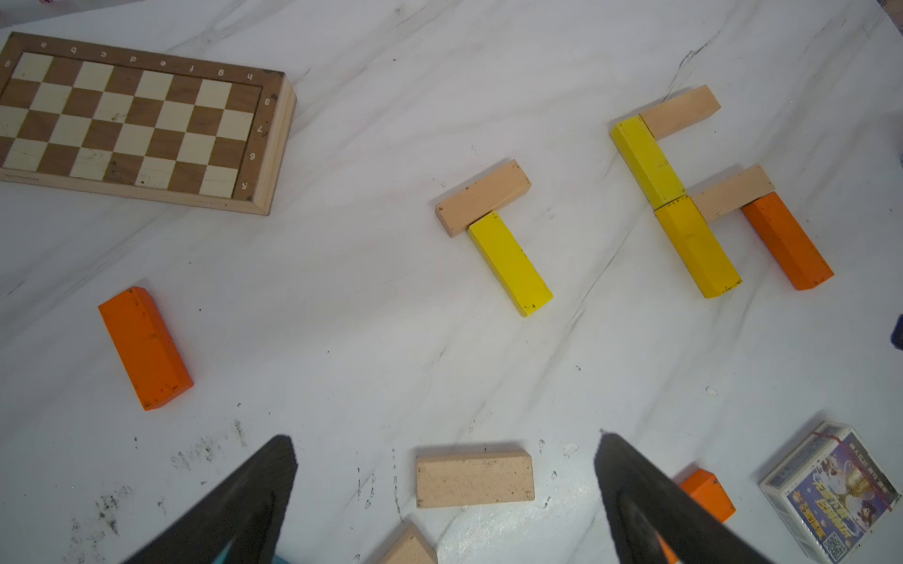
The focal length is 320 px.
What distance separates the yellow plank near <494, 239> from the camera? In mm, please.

281

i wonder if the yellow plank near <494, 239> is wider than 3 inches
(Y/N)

N

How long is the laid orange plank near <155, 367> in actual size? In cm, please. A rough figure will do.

9

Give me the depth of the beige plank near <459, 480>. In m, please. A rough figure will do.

0.24

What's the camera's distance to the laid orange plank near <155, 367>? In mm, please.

240

